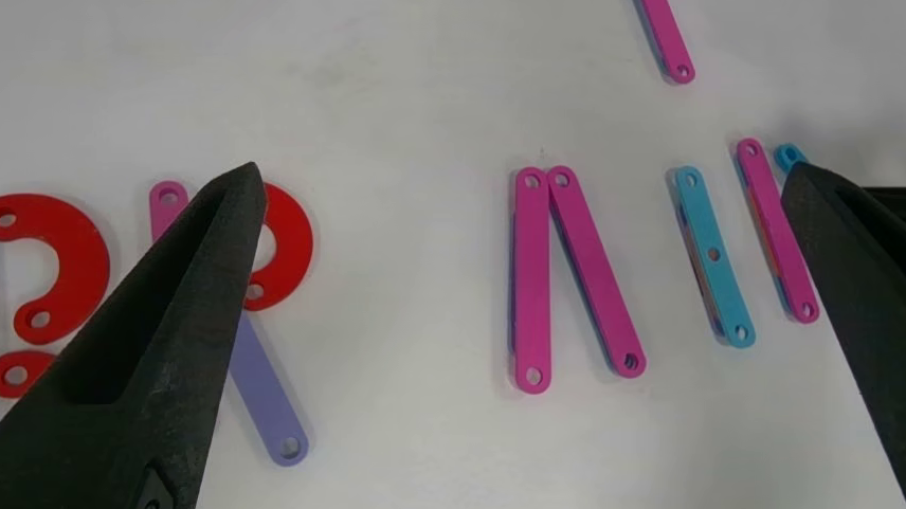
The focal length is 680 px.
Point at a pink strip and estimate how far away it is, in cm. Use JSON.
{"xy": [754, 166], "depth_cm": 46.2}
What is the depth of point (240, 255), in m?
0.108
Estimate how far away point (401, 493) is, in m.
0.330
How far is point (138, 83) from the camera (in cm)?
35.7
